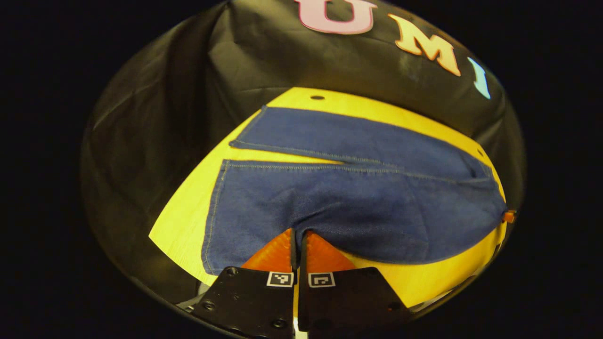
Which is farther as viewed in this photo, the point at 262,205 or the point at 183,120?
the point at 183,120

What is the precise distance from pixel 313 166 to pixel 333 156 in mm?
41

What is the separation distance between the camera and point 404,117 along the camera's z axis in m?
0.41

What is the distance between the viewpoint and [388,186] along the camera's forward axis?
0.612ft

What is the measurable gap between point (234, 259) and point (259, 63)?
2.293ft

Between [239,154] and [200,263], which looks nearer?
[200,263]

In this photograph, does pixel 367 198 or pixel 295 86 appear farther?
pixel 295 86

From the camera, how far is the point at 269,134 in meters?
0.27

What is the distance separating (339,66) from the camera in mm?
419

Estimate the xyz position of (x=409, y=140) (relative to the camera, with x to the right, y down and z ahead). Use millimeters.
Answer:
(245, -85, 273)

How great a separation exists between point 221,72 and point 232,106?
0.693 ft

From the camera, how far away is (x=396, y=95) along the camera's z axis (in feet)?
1.43

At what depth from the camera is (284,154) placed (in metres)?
0.23

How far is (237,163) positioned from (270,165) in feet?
0.18

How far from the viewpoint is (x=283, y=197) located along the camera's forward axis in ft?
0.57

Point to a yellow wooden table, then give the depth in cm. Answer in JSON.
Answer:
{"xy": [188, 221], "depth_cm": 14.2}

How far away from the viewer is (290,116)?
0.31 metres

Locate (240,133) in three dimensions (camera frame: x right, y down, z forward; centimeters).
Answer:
(-12.1, -8.9, 27.0)
